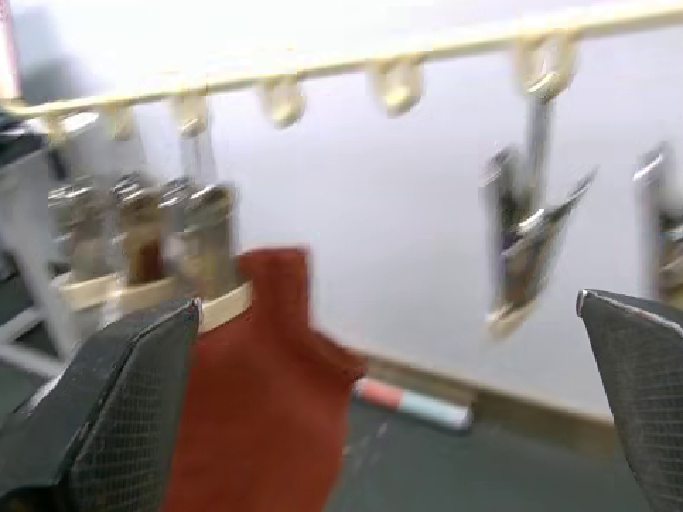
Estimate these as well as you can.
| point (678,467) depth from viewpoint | 7.5 centimeters |
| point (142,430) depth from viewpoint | 7.6 centimeters |
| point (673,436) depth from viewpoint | 7.7 centimeters |
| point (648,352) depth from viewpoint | 8.3 centimeters |
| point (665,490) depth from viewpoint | 7.8 centimeters |
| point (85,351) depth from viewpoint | 7.5 centimeters |
